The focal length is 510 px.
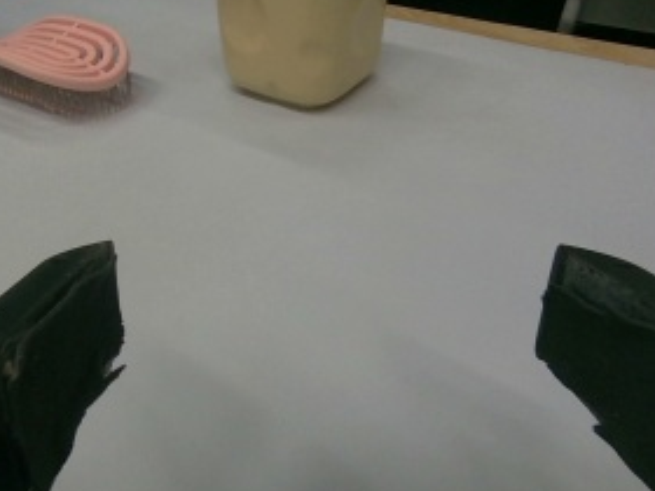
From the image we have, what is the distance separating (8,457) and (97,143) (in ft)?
0.821

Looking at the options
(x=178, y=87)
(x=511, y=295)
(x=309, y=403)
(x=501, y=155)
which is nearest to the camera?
(x=309, y=403)

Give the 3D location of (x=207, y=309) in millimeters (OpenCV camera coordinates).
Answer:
(-46, 24, 189)

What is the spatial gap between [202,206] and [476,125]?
16.2 cm

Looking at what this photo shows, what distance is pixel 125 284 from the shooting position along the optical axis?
197 millimetres

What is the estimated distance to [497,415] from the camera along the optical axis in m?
0.162

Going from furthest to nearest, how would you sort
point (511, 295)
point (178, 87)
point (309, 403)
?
point (178, 87) → point (511, 295) → point (309, 403)

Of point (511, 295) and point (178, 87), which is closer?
point (511, 295)

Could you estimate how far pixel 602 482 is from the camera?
14.7 centimetres

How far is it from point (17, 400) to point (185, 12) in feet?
1.512

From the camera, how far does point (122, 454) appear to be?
5.73 inches

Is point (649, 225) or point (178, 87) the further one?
point (178, 87)

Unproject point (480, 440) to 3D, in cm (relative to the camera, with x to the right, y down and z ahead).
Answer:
(4.5, 5.8, 15.5)

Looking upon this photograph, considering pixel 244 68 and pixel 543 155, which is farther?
pixel 244 68

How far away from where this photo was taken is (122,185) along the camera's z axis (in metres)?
0.246

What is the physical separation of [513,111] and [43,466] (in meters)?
0.306

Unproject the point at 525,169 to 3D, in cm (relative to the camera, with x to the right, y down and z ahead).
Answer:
(9.7, -3.8, 26.2)

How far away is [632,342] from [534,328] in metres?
0.115

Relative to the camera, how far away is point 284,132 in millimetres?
288

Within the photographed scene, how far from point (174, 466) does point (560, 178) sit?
0.215 meters

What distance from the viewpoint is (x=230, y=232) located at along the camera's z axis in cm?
22.2

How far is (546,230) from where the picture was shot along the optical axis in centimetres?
22.7

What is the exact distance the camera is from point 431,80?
34.1 cm
